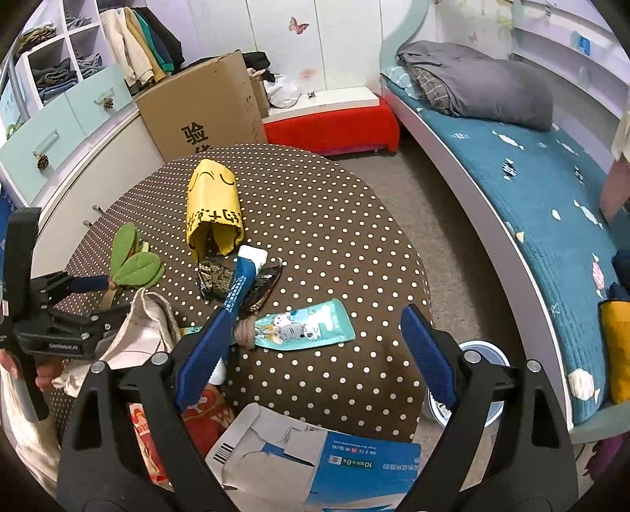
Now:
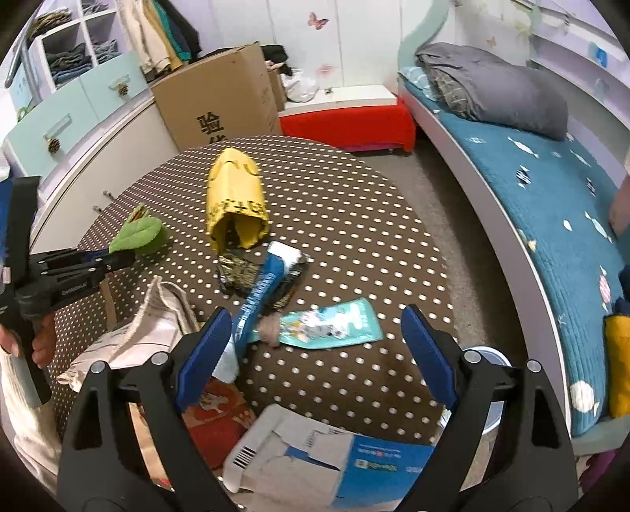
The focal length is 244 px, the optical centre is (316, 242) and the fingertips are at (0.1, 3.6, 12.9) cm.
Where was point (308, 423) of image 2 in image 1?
[286, 421]
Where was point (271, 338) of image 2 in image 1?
[247, 341]
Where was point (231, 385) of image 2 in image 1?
[212, 386]
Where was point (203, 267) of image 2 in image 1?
[185, 275]
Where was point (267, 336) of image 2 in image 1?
[243, 339]
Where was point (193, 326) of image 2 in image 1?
[175, 334]
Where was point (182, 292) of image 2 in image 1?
[165, 301]
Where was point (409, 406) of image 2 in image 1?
[385, 403]
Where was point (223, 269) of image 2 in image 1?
[202, 276]
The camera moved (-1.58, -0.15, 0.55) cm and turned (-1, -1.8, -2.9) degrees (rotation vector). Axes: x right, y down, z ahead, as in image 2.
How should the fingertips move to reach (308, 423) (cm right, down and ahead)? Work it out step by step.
Match in image 1: (286, 421)
Lens distortion: too large to triangulate
Estimated depth ≈ 11.1 cm
Right of the camera ≈ -0.4 cm
Down from the camera ≈ 10.4 cm
Offset = (right, down, depth) - fingertips = (-0.4, 10.4, 11.1) - (0.1, 3.6, 12.9) = (-0.5, 6.8, -1.8) cm
Between the fingers? no
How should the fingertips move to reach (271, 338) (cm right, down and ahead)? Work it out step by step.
Match in image 1: (247, 341)
Lens distortion: too large to triangulate
Estimated depth ≈ 15.4 cm
Right of the camera ≈ -3.0 cm
Down from the camera ≈ 6.5 cm
Offset = (right, down, depth) - fingertips = (-3.0, 6.5, 15.4) - (0.1, 3.6, 12.9) = (-3.1, 2.9, 2.5) cm
Between the fingers? no
